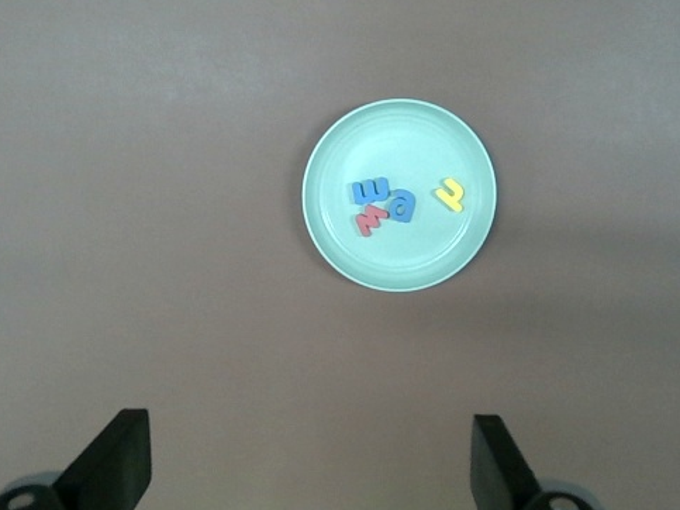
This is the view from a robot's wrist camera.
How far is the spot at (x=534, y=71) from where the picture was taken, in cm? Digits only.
55.3
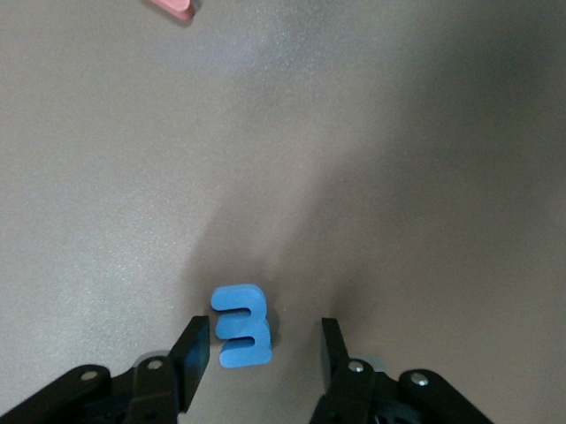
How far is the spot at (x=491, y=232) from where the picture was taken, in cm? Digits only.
15.8
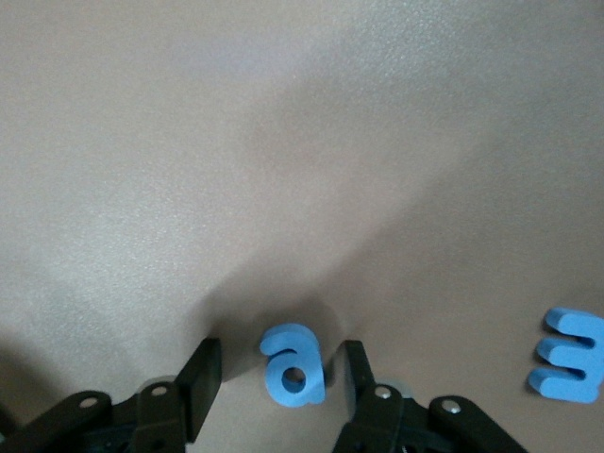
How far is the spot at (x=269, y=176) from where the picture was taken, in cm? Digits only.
14.2
